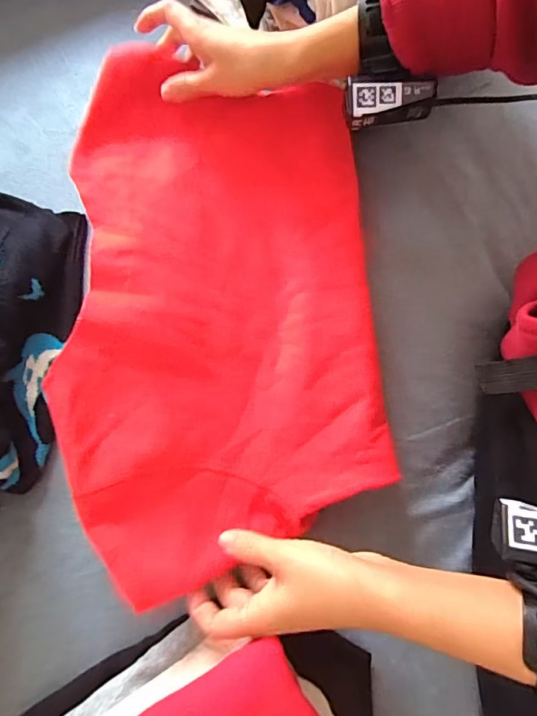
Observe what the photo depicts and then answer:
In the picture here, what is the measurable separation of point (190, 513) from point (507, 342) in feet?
0.923

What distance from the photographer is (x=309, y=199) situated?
408 millimetres

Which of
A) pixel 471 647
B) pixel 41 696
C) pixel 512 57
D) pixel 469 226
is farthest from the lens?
pixel 469 226

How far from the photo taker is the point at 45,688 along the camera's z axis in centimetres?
37.1

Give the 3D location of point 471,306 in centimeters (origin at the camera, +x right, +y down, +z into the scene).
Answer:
(19.5, -5.0, 43.3)

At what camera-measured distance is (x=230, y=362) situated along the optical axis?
0.379 metres

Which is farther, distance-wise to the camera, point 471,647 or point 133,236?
point 133,236

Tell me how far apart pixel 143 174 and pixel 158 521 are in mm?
281

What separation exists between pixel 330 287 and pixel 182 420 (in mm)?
165

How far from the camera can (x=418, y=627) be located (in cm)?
26.5

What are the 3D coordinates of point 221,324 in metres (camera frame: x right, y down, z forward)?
(-0.039, -0.029, 0.380)

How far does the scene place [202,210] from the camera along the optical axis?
0.387 metres

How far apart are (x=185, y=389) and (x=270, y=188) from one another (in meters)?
0.197

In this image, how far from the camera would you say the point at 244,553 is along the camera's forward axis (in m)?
0.328

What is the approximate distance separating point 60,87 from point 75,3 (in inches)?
4.24

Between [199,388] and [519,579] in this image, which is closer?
[519,579]

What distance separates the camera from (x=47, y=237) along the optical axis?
415 millimetres

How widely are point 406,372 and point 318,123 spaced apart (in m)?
0.244

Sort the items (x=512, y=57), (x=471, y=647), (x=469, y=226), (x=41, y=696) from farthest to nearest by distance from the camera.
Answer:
(x=469, y=226) → (x=41, y=696) → (x=512, y=57) → (x=471, y=647)

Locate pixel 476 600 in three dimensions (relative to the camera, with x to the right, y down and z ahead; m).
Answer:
(0.117, 0.134, 0.264)

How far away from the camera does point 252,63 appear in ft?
1.128

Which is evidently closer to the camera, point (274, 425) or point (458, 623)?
point (458, 623)

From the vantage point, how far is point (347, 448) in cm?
37.1
